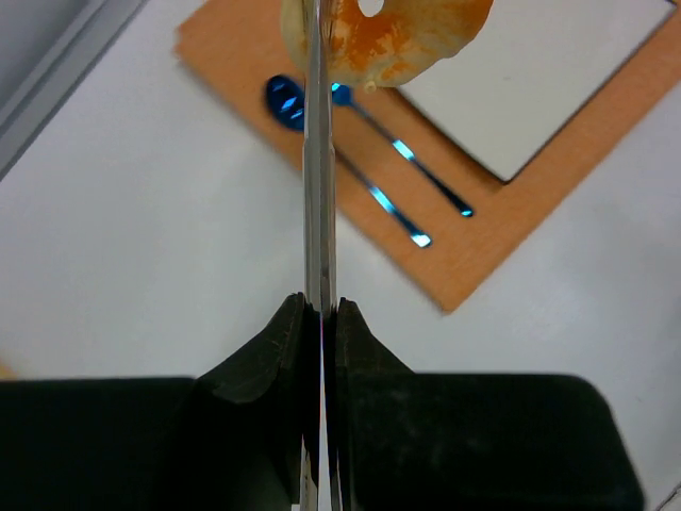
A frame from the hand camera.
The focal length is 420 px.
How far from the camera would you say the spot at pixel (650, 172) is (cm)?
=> I'd say 40 cm.
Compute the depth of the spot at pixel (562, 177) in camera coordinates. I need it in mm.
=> Looks like 389 mm.
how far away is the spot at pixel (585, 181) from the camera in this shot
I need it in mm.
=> 397 mm, roughly.
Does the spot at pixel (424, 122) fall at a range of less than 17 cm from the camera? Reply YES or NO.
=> NO.
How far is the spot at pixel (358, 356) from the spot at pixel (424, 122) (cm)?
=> Just about 35 cm.
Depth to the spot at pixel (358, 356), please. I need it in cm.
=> 9 cm or so.
